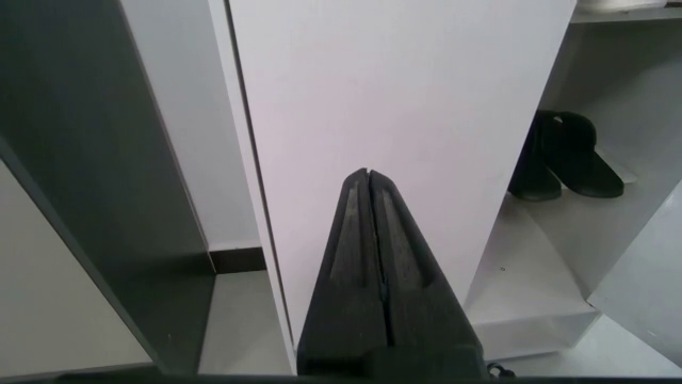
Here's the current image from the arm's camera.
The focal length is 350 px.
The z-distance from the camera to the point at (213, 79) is 513 mm.
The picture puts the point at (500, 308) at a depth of 537 mm.
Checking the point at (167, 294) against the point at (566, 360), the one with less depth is the point at (167, 294).
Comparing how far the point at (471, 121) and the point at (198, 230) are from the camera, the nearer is the point at (471, 121).
